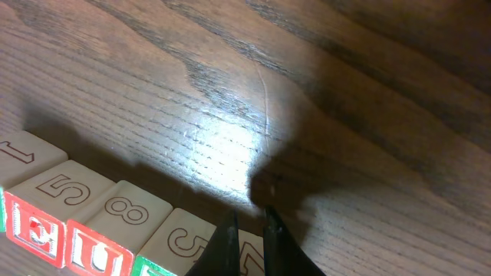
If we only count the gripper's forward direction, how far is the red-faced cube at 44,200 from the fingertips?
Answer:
0.009 m
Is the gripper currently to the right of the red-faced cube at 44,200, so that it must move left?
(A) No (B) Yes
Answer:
(B) Yes
